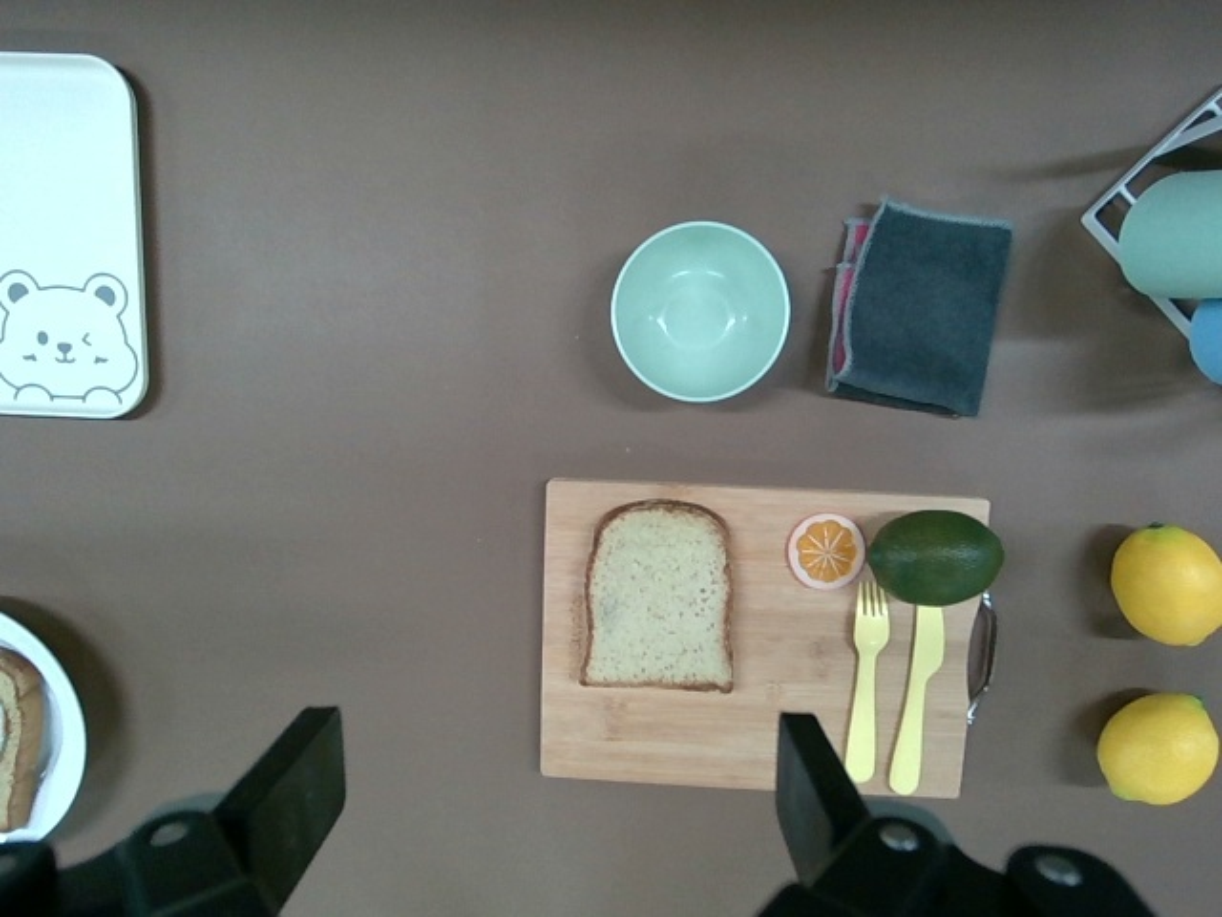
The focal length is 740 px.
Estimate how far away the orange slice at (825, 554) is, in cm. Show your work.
Physical span ≈ 5.6 cm
Opposite edges: (825, 514), (825, 589)
Span in the image = 589 − 514 = 75 px
Depth = focal length × physical span / span in the image = 740 × 5.6 / 75 = 55.3 cm
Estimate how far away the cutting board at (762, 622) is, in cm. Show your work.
Physical span ≈ 23.6 cm
Opposite edges: (755, 787), (768, 489)
Span in the image = √((768 − 755)² + (787 − 489)²) = 298 px
Depth = focal length × physical span / span in the image = 740 × 23.6 / 298 = 58.6 cm
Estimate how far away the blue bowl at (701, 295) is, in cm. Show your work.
Physical span ≈ 12.2 cm
Opposite edges: (700, 222), (700, 402)
Span in the image = 402 − 222 = 180 px
Depth = focal length × physical span / span in the image = 740 × 12.2 / 180 = 50.2 cm
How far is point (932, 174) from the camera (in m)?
0.531
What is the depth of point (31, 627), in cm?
60.7
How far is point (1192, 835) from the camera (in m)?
0.574
